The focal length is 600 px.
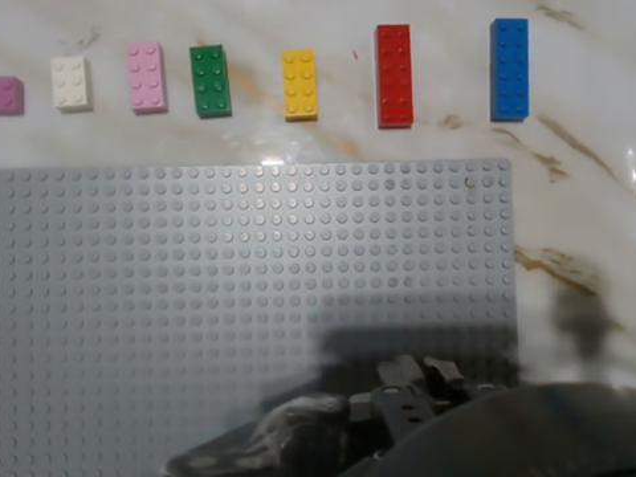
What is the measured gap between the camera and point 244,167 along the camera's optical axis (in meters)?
0.292

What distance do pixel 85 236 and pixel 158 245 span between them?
35 mm

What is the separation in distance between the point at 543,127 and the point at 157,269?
0.202m

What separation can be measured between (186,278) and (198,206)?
36 millimetres

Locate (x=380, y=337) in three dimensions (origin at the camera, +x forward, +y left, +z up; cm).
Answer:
(29.0, -3.0, -4.8)

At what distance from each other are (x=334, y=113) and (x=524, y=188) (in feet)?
0.330

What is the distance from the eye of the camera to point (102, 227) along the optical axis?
0.947 feet

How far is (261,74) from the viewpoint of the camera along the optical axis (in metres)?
0.297

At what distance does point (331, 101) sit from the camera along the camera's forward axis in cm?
29.7

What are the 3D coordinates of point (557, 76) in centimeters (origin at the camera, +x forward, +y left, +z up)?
(30.1, -11.9, 8.1)

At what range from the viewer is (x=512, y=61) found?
0.953 ft

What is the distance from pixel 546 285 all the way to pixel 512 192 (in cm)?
4.8

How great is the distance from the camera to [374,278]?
11.44 inches

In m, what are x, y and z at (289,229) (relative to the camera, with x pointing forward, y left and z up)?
(0.292, 0.014, 0.004)

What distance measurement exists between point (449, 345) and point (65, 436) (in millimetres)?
188

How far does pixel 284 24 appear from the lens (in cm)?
29.8

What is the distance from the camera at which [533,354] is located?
0.293m

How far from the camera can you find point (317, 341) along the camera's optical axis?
28.9 cm
